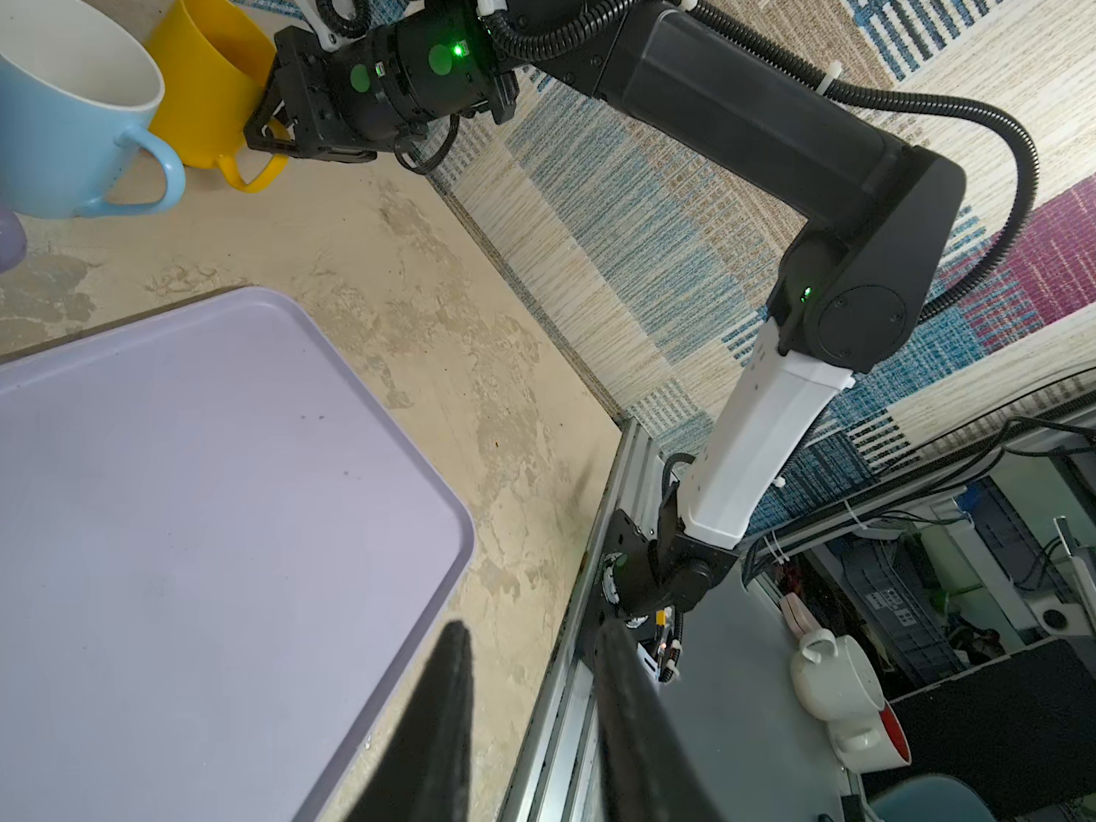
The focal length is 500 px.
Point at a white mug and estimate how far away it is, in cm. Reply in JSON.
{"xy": [835, 678], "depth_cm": 70.7}
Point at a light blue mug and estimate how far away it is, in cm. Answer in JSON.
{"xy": [43, 118], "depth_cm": 26.2}
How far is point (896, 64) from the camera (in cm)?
55.1
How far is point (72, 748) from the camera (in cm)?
21.8
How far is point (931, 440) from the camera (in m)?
0.688
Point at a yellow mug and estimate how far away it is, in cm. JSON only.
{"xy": [206, 78], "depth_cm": 34.2}
